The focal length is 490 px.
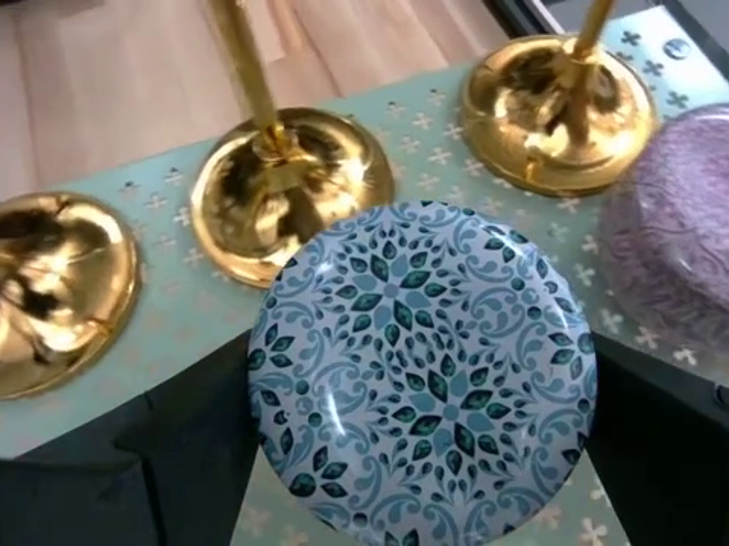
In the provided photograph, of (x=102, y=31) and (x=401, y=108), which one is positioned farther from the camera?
(x=102, y=31)

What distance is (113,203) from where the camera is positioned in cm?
16.9

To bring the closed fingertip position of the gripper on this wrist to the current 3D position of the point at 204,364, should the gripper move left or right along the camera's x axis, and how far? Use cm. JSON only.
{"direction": "left", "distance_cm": 4.2}

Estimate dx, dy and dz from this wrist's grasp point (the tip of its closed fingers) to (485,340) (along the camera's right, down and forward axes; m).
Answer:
(0.006, -0.007, -0.026)

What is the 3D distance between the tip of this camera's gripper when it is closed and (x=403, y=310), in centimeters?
2.6

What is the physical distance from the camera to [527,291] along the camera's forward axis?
0.084 meters

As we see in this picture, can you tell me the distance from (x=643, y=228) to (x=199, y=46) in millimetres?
366

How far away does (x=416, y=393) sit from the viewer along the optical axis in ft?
0.271

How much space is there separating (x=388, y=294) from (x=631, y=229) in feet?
0.232

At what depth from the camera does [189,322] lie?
15.1 centimetres

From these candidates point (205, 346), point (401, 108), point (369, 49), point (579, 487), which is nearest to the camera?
point (579, 487)

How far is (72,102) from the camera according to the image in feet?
1.202

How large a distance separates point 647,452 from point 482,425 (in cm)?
2.6

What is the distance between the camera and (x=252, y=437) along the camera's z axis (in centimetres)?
9.2

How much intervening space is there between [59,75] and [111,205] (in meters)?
0.284

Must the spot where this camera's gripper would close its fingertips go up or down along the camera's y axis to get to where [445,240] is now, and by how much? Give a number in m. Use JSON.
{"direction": "up", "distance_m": 0.024}

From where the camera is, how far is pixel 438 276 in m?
0.088

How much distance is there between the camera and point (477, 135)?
0.544 feet

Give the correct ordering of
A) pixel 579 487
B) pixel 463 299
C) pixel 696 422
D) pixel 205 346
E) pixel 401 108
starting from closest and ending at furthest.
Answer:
pixel 696 422 < pixel 463 299 < pixel 579 487 < pixel 205 346 < pixel 401 108

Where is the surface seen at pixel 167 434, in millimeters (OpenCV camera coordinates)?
(-25, 21, 64)

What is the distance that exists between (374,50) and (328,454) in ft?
1.150

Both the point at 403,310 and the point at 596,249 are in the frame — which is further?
the point at 596,249

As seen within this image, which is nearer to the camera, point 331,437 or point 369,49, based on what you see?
point 331,437

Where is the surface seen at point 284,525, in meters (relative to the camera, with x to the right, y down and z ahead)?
(-0.020, 0.065, 0.128)

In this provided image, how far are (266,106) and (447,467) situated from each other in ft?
0.299

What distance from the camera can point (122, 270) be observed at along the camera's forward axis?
0.153m

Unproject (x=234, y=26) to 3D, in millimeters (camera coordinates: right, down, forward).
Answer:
(-27, -52, 104)
